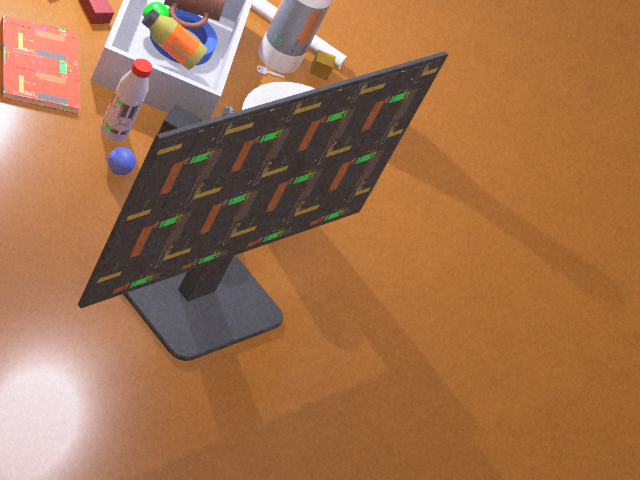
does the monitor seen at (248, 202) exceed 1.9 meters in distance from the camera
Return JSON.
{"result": true}
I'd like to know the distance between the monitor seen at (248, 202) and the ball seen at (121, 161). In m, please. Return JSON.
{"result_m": 0.34}
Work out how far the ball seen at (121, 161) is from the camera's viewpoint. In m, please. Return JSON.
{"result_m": 3.52}
